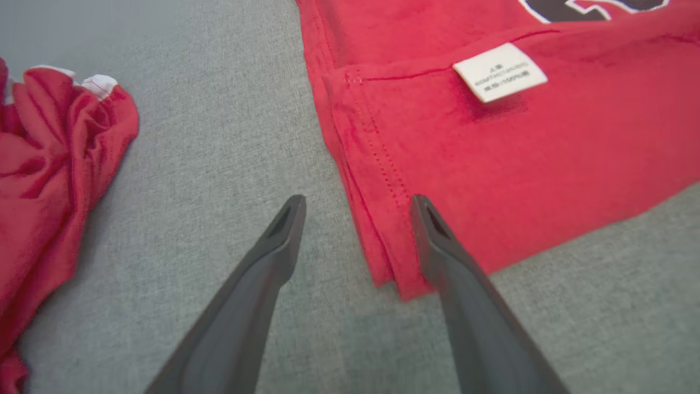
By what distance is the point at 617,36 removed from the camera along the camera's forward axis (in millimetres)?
119

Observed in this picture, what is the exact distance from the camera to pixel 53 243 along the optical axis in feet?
0.39

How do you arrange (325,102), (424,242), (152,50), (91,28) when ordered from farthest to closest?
1. (91,28)
2. (152,50)
3. (325,102)
4. (424,242)

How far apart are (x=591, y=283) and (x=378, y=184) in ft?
0.29

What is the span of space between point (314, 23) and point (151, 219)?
0.15 metres

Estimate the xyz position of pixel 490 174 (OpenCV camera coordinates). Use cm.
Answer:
(6.1, -0.6, 11.4)

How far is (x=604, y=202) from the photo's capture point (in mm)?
106

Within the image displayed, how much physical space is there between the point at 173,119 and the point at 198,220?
0.244 feet

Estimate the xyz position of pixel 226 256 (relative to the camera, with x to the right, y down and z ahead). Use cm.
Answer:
(-5.6, 3.1, 12.2)

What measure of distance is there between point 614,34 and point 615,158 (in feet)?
0.21

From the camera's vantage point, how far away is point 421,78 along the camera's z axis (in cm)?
13.0

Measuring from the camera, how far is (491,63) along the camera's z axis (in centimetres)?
11.9

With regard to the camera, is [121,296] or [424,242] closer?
[424,242]

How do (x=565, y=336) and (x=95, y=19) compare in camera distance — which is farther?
(x=95, y=19)

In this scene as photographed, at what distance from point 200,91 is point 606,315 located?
231 millimetres

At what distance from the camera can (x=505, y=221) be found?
0.11 metres

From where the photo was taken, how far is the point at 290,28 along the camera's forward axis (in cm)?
17.9

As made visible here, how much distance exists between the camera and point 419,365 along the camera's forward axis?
0.10m

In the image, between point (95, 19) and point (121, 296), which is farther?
point (95, 19)

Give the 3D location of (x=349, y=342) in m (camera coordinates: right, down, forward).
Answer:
(0.000, 0.060, 0.102)

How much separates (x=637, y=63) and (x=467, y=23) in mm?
84

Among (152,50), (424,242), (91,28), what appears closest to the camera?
(424,242)

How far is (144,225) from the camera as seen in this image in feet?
0.45
